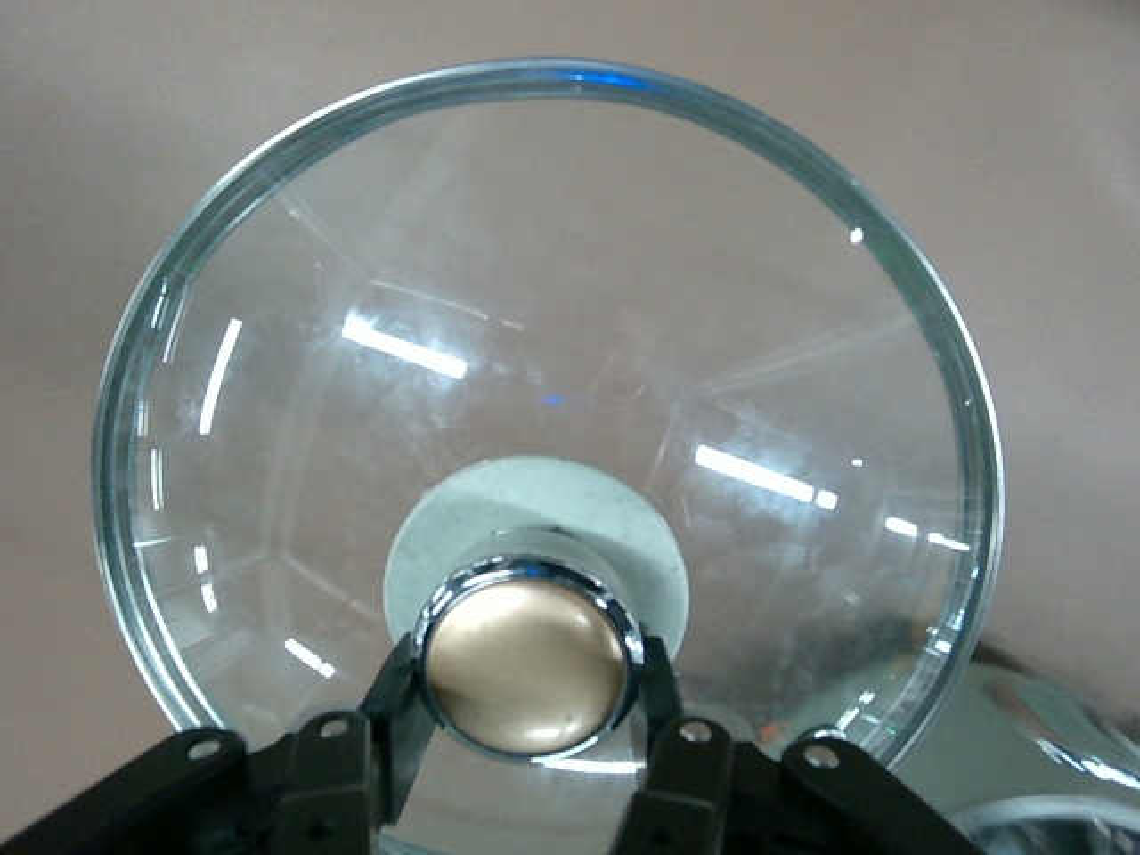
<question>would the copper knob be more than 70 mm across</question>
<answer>nope</answer>
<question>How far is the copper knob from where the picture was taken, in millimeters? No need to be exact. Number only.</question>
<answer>131</answer>
